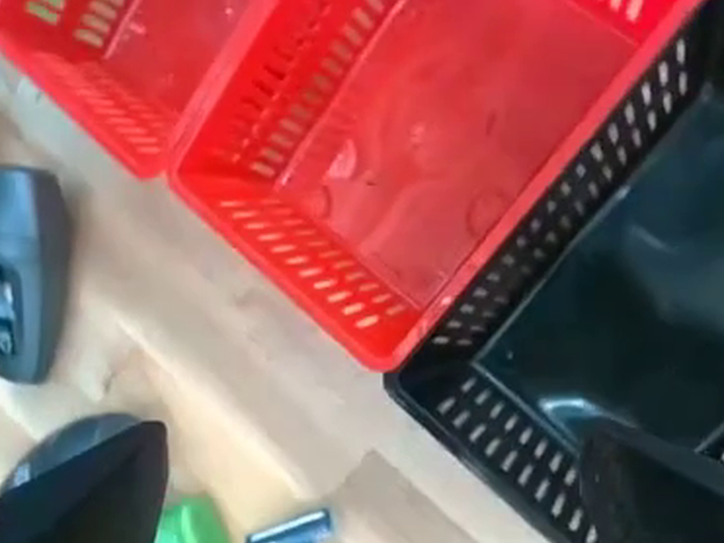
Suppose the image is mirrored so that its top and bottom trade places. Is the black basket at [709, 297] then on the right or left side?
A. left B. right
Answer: B. right
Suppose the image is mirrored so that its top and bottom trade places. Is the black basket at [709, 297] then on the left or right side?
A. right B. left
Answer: A. right
